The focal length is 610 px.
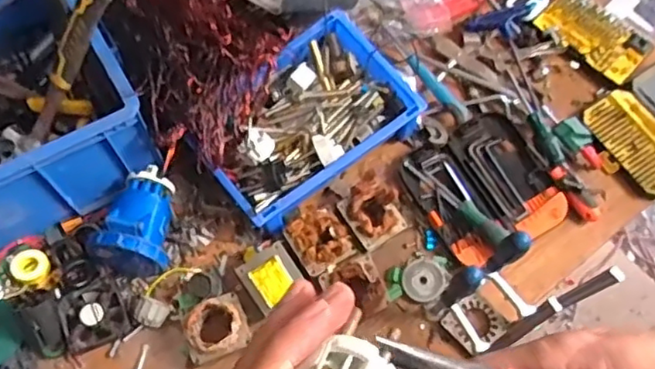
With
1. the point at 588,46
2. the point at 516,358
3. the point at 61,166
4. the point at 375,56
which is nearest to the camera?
the point at 516,358

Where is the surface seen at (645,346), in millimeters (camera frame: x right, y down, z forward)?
(135, 68, 244)

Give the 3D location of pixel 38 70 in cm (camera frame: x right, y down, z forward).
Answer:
(-45.1, -17.6, 100.7)

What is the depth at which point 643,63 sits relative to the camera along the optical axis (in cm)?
104.8

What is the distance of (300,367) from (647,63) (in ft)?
3.50

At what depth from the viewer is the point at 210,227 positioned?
92.7cm

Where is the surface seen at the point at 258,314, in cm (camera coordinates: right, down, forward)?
(-9.7, 18.6, 86.3)

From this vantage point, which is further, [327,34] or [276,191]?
[327,34]

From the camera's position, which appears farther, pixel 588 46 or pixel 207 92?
pixel 588 46

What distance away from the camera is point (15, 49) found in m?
1.00

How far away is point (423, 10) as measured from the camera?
3.553 feet

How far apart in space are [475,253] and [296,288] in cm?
70.0

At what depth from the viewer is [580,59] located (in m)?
1.06

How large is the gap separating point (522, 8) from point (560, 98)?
0.18 metres

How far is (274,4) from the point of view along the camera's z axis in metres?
0.92

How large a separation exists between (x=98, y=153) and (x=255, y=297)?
283 mm

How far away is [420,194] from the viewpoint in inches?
37.14

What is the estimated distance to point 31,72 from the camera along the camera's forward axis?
100.0 cm

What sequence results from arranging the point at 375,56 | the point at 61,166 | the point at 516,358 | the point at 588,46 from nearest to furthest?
the point at 516,358 < the point at 61,166 < the point at 375,56 < the point at 588,46

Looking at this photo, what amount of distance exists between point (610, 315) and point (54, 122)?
1426 mm

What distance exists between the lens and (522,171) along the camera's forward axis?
3.104 feet

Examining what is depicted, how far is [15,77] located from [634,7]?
1.08 metres

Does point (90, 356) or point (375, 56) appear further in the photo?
point (375, 56)
